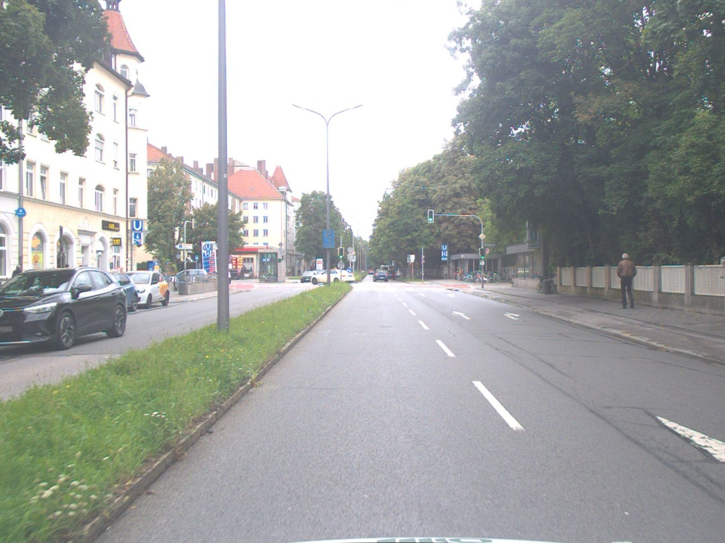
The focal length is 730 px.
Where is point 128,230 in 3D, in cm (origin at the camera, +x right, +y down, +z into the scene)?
(-1873, -319, 5961)

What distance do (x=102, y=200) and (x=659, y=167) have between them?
43285mm

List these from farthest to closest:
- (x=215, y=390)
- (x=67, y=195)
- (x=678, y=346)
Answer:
(x=67, y=195) > (x=678, y=346) > (x=215, y=390)

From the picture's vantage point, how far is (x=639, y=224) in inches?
1133

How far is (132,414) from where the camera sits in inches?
229

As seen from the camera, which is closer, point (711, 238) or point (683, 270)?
point (711, 238)

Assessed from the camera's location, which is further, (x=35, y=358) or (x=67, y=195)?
(x=67, y=195)

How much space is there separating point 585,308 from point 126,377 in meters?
22.8

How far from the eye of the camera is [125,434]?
18.7ft

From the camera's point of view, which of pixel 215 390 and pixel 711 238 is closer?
pixel 215 390

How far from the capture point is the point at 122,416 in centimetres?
591

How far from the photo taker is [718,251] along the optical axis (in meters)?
22.0

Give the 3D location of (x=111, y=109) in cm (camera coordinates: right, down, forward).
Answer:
(-1889, -1168, 5613)

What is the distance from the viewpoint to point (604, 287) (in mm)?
32676

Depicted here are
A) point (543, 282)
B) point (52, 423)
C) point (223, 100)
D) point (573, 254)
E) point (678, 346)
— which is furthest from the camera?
point (543, 282)

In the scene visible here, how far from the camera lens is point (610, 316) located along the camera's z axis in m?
23.4

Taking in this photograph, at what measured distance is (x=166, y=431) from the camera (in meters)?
5.75

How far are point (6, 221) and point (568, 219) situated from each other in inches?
1177

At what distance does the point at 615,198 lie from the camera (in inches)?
1052

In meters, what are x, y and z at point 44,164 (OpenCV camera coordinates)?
(-19.01, -6.14, 44.75)

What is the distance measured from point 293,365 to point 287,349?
1283mm

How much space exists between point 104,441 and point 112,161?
5463 centimetres

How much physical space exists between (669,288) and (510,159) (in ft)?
24.7
